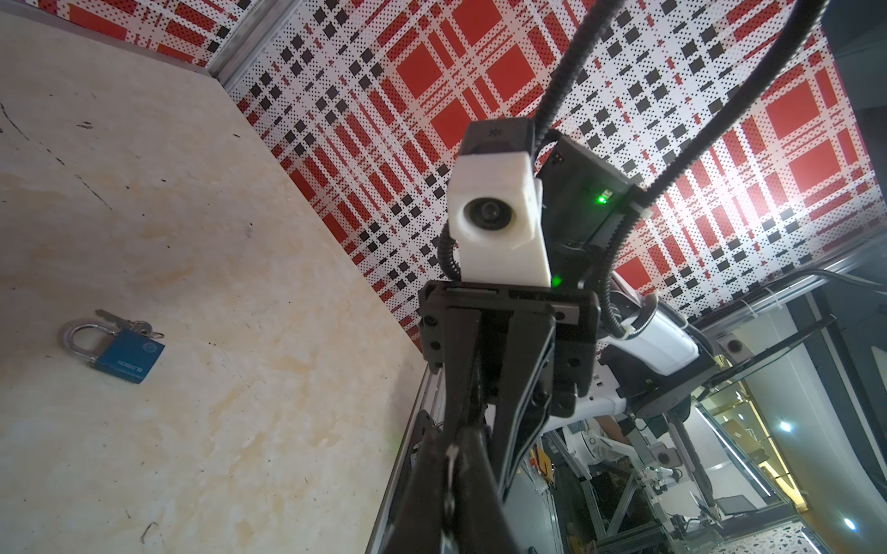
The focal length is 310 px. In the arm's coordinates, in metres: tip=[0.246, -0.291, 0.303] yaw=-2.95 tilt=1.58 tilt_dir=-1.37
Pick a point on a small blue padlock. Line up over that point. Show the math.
Small blue padlock: pixel (130, 354)
Going straight down, the gripper lands: below the picture
Error right in the picture ≈ -0.106 m
Error up in the picture ≈ 0.158 m
Picture right, in the arm's axes = (cos(yaw), sin(yaw)) = (cos(-2.95), sin(-2.95)) = (-0.982, -0.190)
Picture up, in the arm's axes = (-sin(yaw), cos(yaw)) = (0.190, -0.982)
Move = error right * picture right + error up * picture up = -0.106 * (-0.982, -0.190) + 0.158 * (0.190, -0.982) = (0.134, -0.135) m
Goal = tip + move = (0.246, -0.291) + (0.134, -0.135) = (0.380, -0.426) m
Distance to move = sqrt(0.134^2 + (-0.135)^2) = 0.190 m
Lined up to begin with (within 0.02 m)? 0.190 >= 0.02, so no
